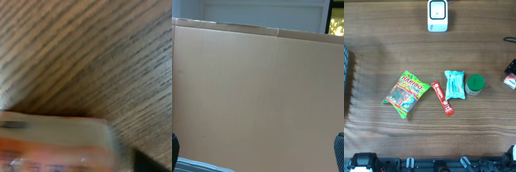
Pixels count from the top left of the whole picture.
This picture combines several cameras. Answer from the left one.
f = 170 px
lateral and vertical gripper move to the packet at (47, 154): 0.007 m left, 0.023 m up
